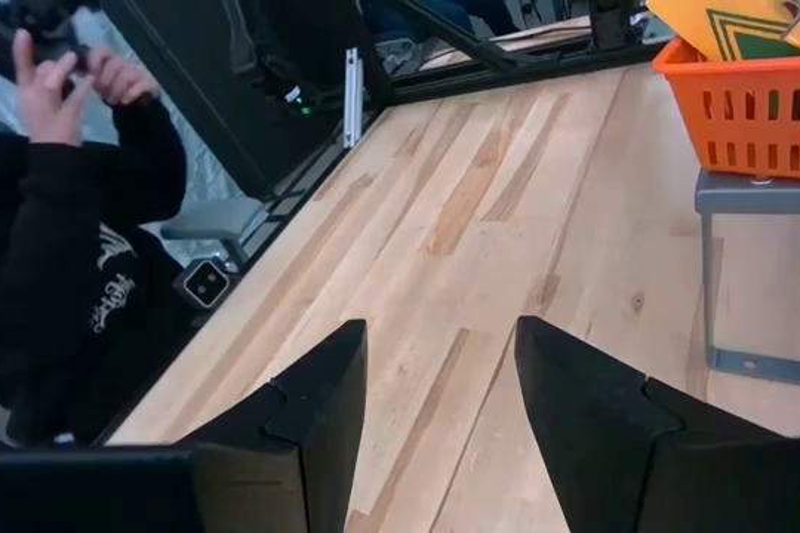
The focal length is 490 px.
### How much do the fingers need to go left or right to get in line with the orange tray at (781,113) (inches)? Round it.
5 inches right

### Measure how far the orange tray sits above or below the gripper's centerline in the wrist view. Give it in inches. Round it.
2 inches up

### The orange tray — depth (inches)? Round it.
7 inches

